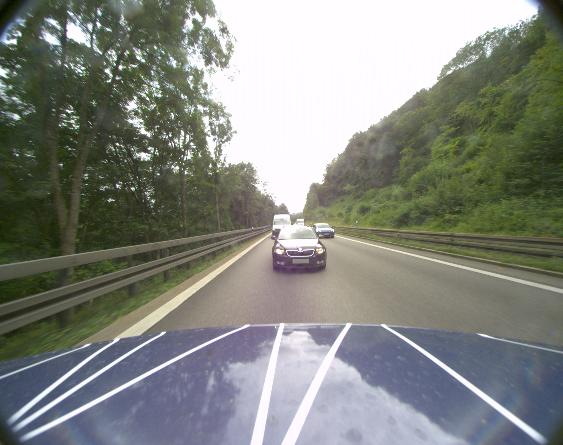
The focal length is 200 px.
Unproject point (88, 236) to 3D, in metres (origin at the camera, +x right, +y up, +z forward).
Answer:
(-9.68, -0.61, 9.87)

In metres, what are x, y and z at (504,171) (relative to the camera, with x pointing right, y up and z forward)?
(11.59, 2.77, 10.33)

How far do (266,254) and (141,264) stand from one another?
26.0 feet

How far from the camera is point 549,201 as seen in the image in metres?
8.22

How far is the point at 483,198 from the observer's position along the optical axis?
40.0ft

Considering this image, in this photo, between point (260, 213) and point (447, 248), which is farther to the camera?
point (260, 213)

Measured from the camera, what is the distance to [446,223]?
44.4 ft

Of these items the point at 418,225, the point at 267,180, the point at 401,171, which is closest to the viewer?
the point at 418,225

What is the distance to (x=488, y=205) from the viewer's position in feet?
36.0

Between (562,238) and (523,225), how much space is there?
6.03 feet

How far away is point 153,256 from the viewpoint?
497 cm

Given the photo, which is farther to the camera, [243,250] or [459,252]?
[243,250]

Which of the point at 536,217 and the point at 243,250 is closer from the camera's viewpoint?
the point at 536,217

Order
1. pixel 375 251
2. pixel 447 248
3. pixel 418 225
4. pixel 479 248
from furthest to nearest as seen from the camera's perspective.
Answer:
pixel 418 225 → pixel 375 251 → pixel 447 248 → pixel 479 248

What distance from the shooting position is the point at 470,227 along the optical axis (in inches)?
399

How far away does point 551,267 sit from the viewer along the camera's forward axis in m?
4.97

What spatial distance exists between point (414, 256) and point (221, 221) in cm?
2071

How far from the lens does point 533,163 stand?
8890 mm

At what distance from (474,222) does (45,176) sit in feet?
65.6

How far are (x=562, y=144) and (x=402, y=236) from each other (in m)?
6.99

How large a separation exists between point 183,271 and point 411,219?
18978mm

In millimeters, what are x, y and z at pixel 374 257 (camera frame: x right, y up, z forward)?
(3990, -1424, 8602)

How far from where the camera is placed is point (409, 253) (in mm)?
9522
